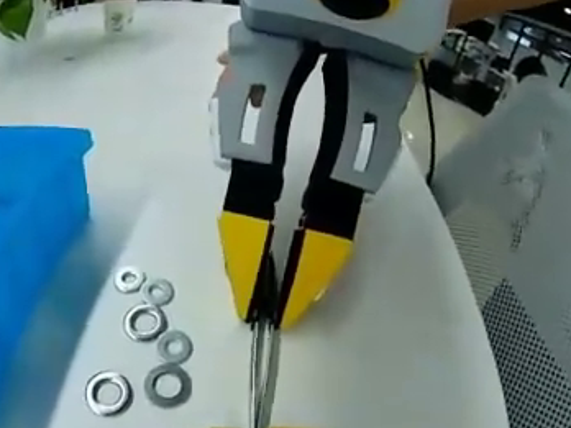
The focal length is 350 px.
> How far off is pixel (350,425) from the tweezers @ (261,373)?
4.4 centimetres
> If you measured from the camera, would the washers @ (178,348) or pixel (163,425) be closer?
pixel (163,425)
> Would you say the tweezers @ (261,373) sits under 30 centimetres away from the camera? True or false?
true
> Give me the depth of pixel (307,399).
12.7 centimetres
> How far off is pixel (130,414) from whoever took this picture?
10.4 centimetres
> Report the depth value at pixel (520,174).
24.0 centimetres
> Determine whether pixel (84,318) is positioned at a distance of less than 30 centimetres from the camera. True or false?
true
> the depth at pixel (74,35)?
59.2 centimetres
